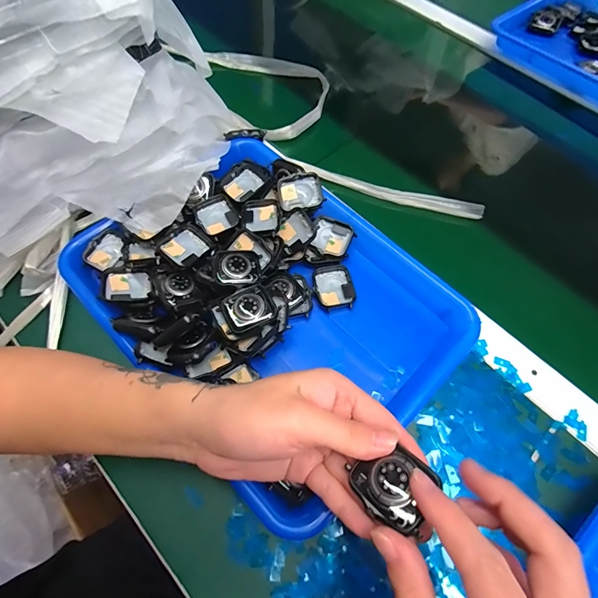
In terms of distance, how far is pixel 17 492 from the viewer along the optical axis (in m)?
0.722

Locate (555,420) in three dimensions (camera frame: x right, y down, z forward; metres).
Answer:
(0.224, 0.106, 0.313)

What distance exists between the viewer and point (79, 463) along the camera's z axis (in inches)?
29.83

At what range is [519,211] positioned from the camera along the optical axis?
108.6 centimetres

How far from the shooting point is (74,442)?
25.1cm

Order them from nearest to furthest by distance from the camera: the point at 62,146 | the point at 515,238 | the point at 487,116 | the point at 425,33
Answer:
the point at 62,146, the point at 425,33, the point at 487,116, the point at 515,238

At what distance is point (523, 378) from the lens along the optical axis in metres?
0.328

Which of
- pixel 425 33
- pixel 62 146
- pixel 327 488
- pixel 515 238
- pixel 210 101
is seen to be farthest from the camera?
pixel 515 238

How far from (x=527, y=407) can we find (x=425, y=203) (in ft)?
0.772

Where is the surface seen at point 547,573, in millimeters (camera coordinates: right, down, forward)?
(107, 118, 154)

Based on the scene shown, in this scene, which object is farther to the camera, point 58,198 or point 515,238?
point 515,238

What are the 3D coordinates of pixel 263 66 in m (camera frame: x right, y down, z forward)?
(-0.051, -0.334, 0.514)

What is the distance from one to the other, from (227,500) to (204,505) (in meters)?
0.017

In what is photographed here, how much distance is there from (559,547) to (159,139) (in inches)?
16.93

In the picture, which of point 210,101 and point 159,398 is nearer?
point 159,398

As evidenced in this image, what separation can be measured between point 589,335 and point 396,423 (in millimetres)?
277

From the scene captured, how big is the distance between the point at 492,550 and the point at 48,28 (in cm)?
41.1

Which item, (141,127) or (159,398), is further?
(141,127)

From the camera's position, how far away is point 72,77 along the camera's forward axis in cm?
27.7

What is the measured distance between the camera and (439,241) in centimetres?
42.5

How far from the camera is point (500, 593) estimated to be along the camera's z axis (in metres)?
0.144

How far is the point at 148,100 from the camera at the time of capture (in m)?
0.322

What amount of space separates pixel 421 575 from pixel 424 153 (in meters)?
1.541
